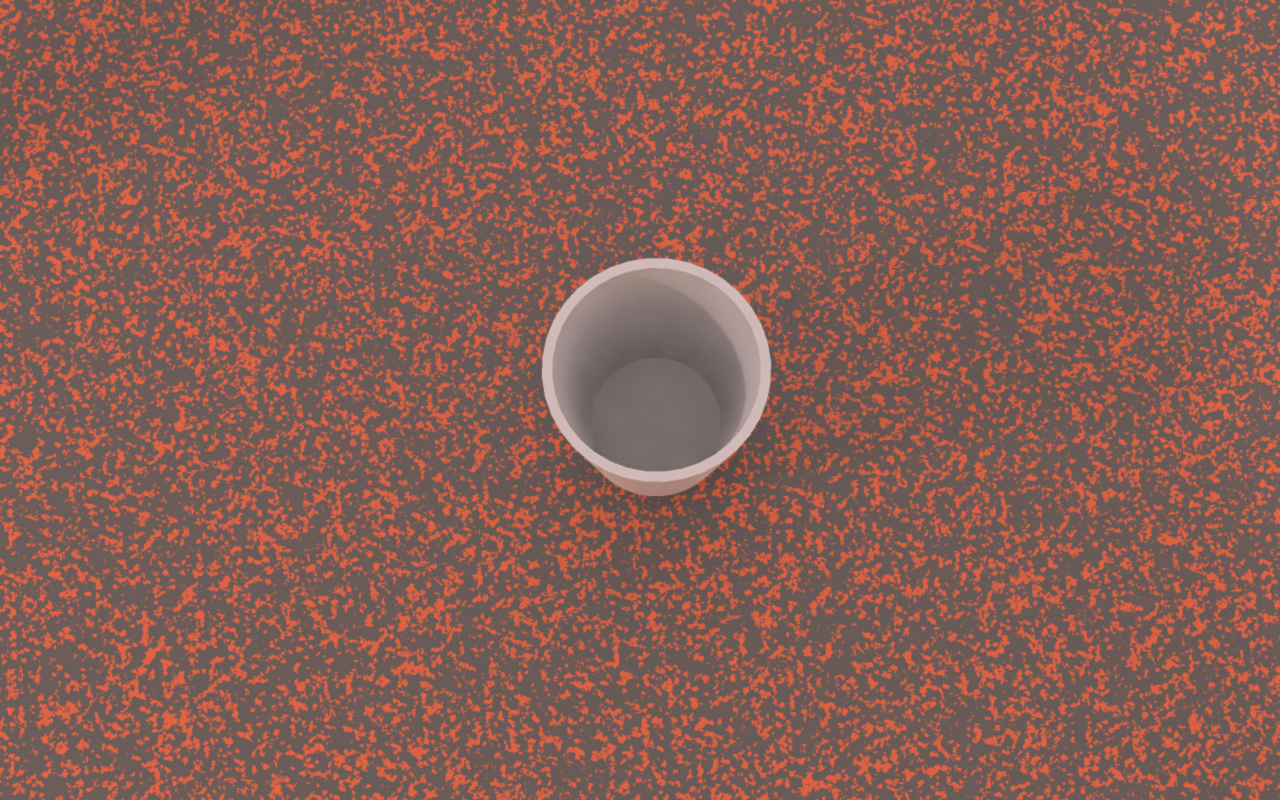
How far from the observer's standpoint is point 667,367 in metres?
1.000

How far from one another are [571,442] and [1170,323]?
0.213m

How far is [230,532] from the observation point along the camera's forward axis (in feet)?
3.261

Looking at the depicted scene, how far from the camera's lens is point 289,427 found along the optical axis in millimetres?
1001

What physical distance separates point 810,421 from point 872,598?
0.060m

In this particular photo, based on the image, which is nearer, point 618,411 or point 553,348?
point 553,348

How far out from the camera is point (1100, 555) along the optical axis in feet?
3.253

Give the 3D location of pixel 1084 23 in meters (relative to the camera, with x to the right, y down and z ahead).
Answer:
(0.145, -0.123, 1.028)

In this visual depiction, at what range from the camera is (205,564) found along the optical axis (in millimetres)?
992

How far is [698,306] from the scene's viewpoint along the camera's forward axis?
3.114 feet

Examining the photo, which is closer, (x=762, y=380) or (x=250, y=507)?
(x=762, y=380)

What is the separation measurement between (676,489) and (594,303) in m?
0.069

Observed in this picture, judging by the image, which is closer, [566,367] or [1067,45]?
[566,367]

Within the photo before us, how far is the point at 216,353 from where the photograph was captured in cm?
100.6

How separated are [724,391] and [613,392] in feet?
0.125

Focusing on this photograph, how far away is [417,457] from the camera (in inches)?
39.32

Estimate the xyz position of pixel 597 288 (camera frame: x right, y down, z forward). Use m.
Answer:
(-0.013, -0.033, 0.929)

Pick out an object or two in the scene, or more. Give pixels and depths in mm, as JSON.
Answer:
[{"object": "cup", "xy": [656, 373], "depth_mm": 1000}]
